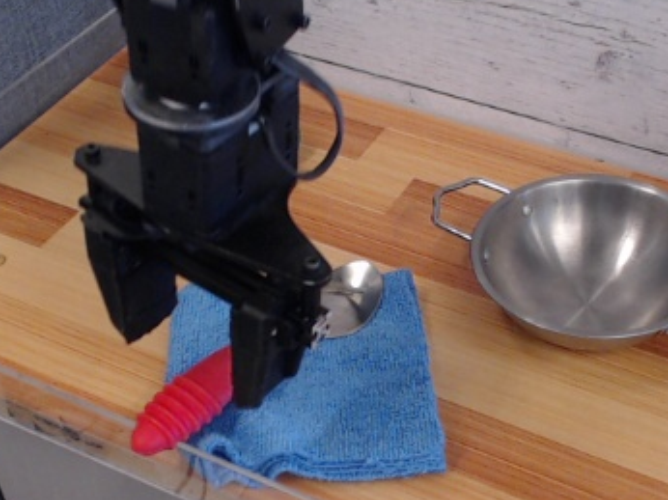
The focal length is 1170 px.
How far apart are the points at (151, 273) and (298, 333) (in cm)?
7.3
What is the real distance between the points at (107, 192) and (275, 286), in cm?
7.3
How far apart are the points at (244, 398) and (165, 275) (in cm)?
5.9
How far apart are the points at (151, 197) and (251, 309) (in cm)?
4.7
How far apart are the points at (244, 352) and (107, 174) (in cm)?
7.3
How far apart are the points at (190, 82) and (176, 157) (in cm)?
2.7
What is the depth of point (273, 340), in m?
0.369
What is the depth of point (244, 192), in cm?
36.4
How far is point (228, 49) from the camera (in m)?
0.324
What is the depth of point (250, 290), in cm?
37.2
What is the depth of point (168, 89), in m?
0.331
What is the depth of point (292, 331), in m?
0.370
